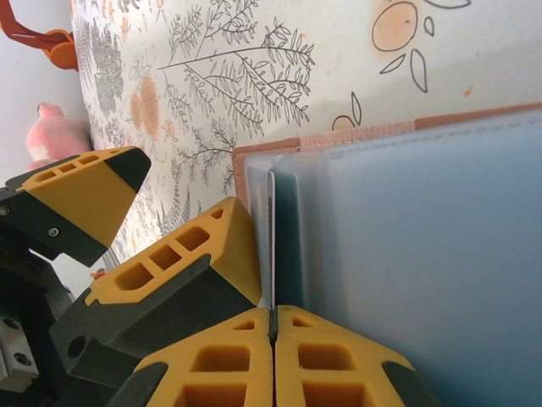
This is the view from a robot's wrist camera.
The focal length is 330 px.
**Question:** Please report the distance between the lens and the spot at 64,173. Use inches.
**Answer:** 7.1

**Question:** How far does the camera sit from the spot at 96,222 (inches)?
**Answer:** 7.7

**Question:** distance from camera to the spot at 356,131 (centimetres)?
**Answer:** 9.6

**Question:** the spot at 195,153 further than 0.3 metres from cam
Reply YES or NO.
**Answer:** NO

